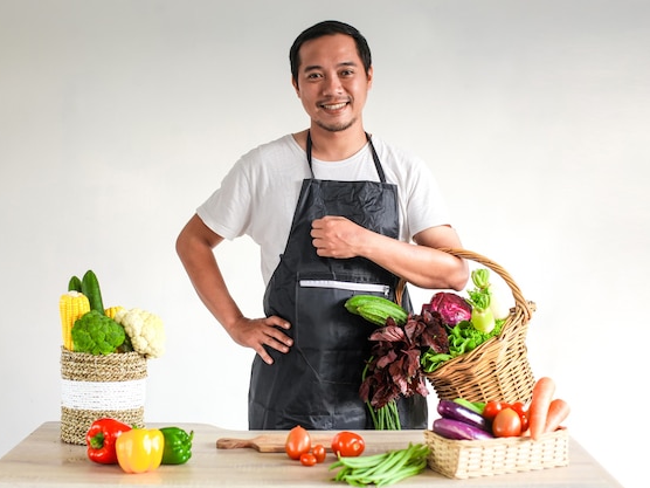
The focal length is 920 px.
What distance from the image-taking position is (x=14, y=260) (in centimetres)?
483

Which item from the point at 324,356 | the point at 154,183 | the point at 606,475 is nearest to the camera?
the point at 606,475

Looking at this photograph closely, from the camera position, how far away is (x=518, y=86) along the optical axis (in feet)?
16.2

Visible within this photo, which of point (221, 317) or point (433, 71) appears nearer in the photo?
point (221, 317)

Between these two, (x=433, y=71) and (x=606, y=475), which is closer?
(x=606, y=475)

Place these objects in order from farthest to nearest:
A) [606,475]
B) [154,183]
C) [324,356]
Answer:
[154,183] > [324,356] > [606,475]

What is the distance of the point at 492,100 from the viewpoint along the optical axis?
494 cm

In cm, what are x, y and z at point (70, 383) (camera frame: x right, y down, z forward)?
(-66, 36, 238)

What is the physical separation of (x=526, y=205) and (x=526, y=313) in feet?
7.79

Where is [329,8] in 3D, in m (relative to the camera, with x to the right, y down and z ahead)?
(0.02, -1.24, 4.88)

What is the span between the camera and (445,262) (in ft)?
9.61

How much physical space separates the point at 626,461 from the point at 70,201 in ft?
10.8

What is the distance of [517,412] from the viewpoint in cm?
223

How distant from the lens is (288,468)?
2.20 m

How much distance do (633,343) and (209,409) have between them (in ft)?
7.51

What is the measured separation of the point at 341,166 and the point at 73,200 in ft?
7.30

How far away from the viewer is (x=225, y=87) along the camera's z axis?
192 inches

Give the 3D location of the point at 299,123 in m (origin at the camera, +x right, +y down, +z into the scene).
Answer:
(-0.13, -0.64, 4.90)

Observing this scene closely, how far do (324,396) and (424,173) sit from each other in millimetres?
819

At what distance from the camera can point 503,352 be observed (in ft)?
8.53

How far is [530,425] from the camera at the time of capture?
2160mm

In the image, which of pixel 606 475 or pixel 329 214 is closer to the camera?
pixel 606 475

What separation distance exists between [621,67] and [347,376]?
288cm
